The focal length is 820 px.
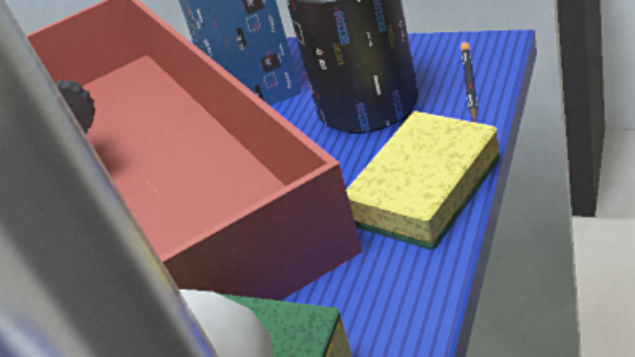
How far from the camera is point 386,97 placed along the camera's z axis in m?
0.622

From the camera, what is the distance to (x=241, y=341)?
0.336 m

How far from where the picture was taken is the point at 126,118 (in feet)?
2.426

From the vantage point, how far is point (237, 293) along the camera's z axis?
50.2 cm

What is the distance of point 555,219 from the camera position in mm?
910

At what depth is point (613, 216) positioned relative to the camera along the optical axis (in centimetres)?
175.3

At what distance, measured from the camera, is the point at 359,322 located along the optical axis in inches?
19.59

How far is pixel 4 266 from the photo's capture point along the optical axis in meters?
0.224
